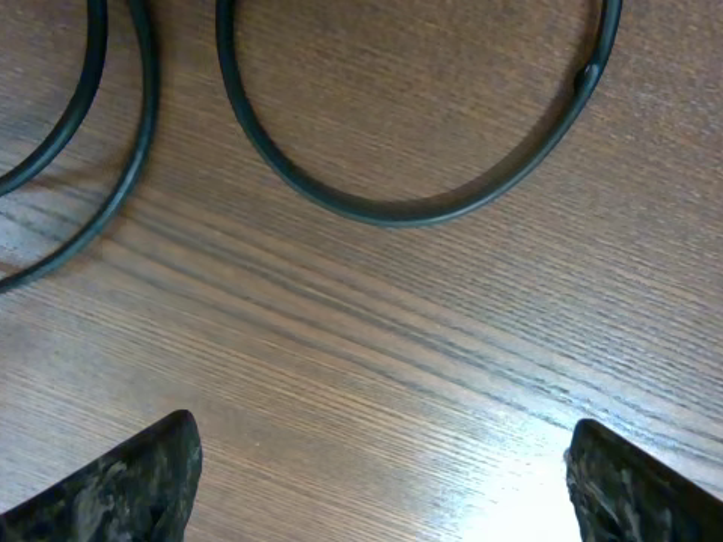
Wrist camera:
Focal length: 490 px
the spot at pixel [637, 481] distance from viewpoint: 0.07 metres
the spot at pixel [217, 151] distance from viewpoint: 0.18 metres
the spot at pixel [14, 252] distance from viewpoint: 0.21 metres
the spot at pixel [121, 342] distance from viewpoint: 0.21 metres
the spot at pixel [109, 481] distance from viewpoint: 0.07 metres
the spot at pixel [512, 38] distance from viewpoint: 0.16 metres
